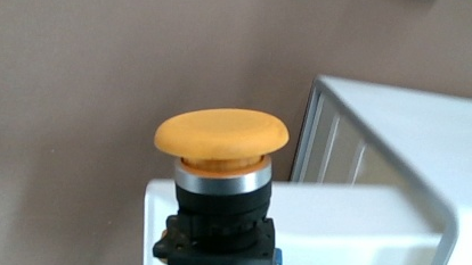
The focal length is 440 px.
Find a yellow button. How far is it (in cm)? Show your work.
Pixel: (213, 140)
Opposite edges: (154, 140), (287, 140)
Size in pixels = 287 - 154 = 133 px
Actual size ≈ 4.1 cm
Depth = focal length · actual size / size in pixels = 440 · 4.1 / 133 = 13.6 cm
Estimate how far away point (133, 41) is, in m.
0.440
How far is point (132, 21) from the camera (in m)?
0.431
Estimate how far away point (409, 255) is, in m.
0.250
